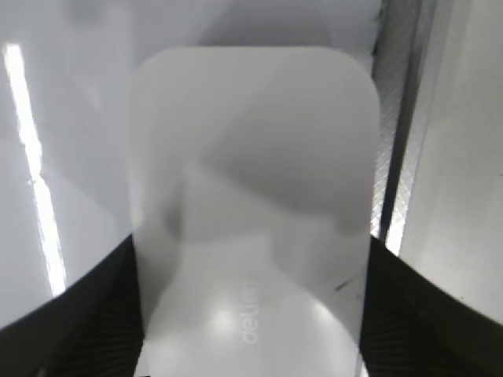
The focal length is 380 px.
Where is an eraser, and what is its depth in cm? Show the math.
Location: (252, 157)
Edges: (131, 211), (370, 211)
Span in the image = 370 - 131 = 239 px
Physical span ≈ 5.6 cm
Distance = focal length · physical span / span in the image = 380 · 5.6 / 239 = 8.9 cm
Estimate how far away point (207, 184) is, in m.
0.087
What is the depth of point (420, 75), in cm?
11.4
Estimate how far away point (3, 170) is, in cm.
13.3
